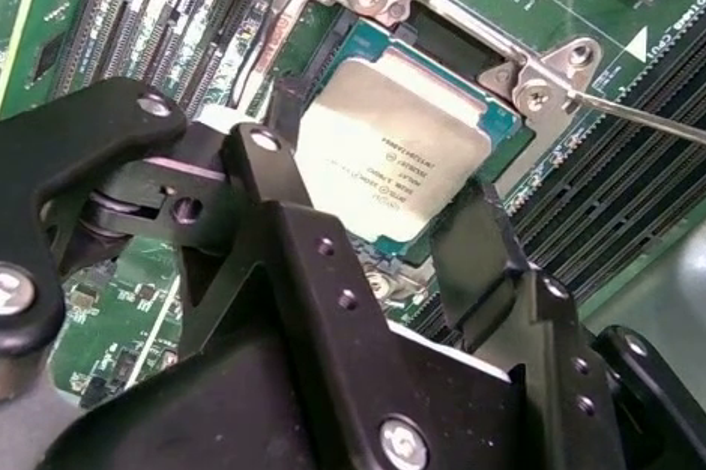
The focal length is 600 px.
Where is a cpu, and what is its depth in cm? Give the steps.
Position in the image: (391, 149)
Edges: (313, 98), (462, 186)
Span in the image = √((462 − 313)² + (186 − 98)²) = 173 px
Real span ≈ 4.4 cm
Distance from the camera = focal length × real span ÷ span in the image = 600 × 4.4 ÷ 173 = 15.3 cm
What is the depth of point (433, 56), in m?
0.138
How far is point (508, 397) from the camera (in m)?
0.089
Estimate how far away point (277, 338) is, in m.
0.077
